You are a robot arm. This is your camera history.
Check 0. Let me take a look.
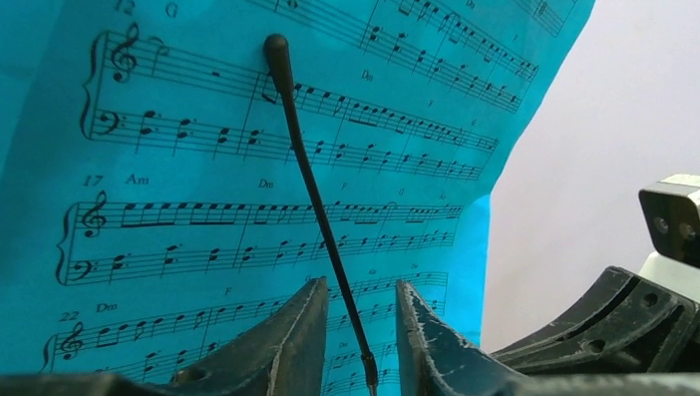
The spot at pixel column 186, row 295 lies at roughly 12.9 cm from the camera.
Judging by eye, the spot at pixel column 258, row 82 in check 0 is 11.3 cm from the camera.
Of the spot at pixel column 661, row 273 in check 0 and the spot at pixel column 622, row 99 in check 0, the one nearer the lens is the spot at pixel column 661, row 273 in check 0.
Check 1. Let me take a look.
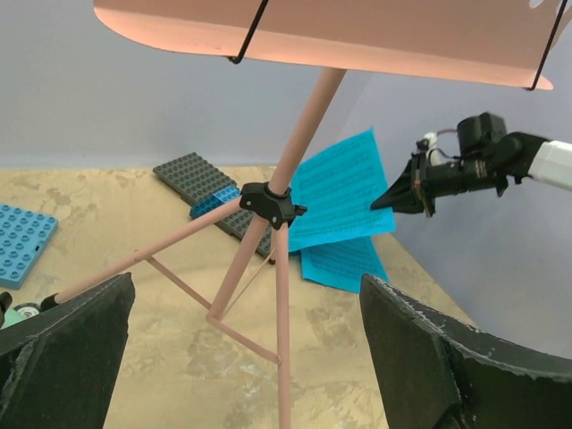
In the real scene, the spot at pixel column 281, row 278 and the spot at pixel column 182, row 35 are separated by 26.2 cm, point to point.
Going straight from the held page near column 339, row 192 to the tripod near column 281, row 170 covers 39.5 cm.
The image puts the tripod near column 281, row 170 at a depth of 37.5 cm.
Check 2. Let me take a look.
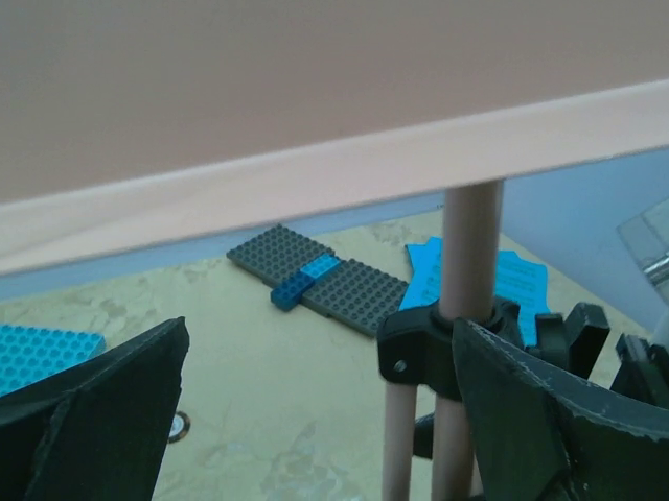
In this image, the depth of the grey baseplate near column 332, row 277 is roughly 69.6 cm.
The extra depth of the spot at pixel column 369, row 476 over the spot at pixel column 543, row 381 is 35.8 cm.
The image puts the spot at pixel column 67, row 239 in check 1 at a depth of 56.7 cm.
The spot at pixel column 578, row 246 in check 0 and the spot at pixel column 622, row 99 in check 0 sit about 19.3 cm from each other.
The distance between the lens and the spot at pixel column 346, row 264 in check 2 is 72.2 cm.
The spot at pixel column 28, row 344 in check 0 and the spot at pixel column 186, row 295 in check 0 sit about 3.8 cm from each other.
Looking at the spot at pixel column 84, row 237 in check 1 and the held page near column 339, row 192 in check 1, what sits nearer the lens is the spot at pixel column 84, row 237 in check 1.
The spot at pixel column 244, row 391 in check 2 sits 52.7 cm from the camera.
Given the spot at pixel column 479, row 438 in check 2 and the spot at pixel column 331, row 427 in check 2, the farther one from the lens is the spot at pixel column 331, row 427 in check 2.
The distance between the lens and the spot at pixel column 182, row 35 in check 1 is 19.3 cm.
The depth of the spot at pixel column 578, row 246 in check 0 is 54.5 cm.
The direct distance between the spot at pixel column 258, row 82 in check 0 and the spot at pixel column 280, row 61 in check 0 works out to 0.9 cm.
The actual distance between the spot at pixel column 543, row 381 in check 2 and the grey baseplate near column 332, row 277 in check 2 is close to 60.8 cm.
